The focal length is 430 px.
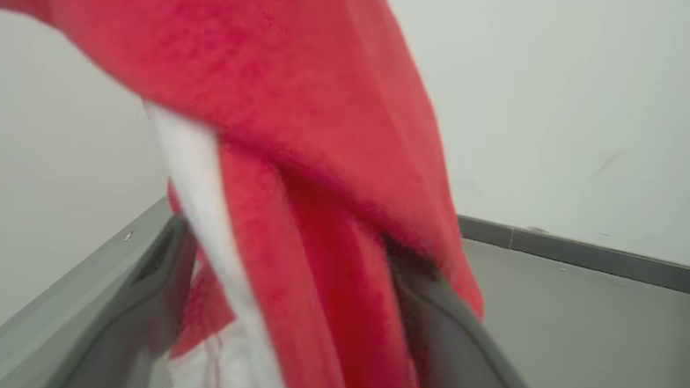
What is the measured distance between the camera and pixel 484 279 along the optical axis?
0.777 m

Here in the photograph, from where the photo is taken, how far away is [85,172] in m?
0.705

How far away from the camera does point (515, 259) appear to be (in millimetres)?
816

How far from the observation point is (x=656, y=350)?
642 millimetres

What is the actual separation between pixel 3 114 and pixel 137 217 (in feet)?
0.992

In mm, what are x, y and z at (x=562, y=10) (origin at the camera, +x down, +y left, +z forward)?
(-217, -257, 601)

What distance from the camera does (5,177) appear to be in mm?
584

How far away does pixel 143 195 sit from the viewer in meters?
0.822

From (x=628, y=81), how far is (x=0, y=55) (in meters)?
0.828

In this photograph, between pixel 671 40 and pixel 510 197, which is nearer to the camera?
pixel 671 40

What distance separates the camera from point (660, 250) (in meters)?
0.697

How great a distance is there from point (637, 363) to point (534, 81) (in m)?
0.401

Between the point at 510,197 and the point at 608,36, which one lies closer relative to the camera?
the point at 608,36

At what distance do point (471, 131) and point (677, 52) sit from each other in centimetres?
25.2

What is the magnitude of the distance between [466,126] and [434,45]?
0.132m

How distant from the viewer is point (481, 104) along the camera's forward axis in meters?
0.709

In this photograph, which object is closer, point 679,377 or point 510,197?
point 679,377

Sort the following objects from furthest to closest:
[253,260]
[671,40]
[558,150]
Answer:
[558,150] → [671,40] → [253,260]

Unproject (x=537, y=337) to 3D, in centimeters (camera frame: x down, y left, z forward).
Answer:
(21.1, -27.8, 67.6)

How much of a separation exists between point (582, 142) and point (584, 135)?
0.034ft

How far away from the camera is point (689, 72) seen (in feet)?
1.881

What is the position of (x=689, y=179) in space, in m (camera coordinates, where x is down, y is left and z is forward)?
(-0.016, -0.430, 0.630)

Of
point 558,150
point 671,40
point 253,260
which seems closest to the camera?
point 253,260
